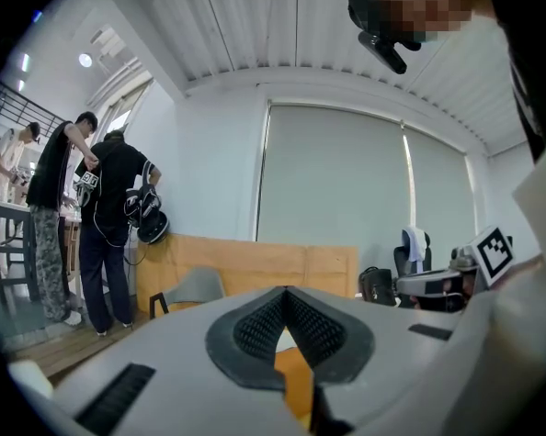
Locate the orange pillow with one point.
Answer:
[295, 385]

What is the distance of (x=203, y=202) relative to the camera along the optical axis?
3.761 feet

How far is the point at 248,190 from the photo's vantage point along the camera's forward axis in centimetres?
110.7

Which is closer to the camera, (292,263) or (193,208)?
(292,263)

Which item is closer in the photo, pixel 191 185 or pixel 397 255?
pixel 397 255

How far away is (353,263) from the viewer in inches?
36.33

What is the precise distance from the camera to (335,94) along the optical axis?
45.60 inches

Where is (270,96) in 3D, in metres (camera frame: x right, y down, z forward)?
(-0.050, -1.430, 1.319)

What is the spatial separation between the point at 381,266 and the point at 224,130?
6.851 feet

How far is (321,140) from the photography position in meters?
1.292

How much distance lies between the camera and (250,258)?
3.273 ft

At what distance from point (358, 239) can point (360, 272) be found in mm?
331

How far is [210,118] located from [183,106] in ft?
1.962

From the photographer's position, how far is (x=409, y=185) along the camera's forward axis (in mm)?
1160

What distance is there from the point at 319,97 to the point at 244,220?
1.610 meters

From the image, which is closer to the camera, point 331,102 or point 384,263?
point 384,263

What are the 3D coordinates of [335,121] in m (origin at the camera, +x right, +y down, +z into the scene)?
(0.708, -1.114, 1.297)

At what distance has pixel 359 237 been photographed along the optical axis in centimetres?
118.1
